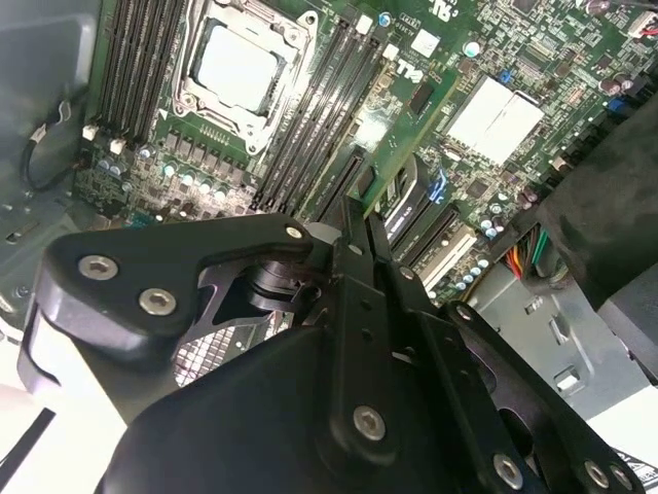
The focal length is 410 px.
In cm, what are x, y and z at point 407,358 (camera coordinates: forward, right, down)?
(9.9, 1.9, 2.8)

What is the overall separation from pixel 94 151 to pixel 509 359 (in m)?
0.321

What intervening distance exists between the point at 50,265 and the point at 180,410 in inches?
1.37

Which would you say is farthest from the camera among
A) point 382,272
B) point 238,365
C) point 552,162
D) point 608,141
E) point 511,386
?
point 552,162

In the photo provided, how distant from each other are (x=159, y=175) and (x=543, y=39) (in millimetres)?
276

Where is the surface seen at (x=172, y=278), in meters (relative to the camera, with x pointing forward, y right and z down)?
(0.080, -0.031, 0.007)

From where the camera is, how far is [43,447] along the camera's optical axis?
4.616 ft

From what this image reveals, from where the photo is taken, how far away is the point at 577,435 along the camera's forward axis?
89 millimetres

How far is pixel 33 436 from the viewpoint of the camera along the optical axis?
130.7 cm

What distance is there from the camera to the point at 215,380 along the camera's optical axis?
70 mm

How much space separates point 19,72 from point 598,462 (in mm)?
296

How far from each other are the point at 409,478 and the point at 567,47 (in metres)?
0.261

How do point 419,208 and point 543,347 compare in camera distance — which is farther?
point 419,208

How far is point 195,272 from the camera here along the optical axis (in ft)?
0.279

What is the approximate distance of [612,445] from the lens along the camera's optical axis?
207mm

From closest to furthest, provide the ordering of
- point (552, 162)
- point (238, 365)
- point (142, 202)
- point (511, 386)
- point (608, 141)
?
point (238, 365) < point (511, 386) < point (608, 141) < point (552, 162) < point (142, 202)

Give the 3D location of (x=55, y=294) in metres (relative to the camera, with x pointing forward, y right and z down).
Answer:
(0.068, -0.046, 0.009)

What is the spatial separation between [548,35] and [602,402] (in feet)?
0.664

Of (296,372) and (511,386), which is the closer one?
(296,372)

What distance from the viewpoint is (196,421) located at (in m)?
0.061

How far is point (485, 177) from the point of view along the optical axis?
287mm

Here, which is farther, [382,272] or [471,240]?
[471,240]

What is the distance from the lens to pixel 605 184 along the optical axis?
0.223 metres
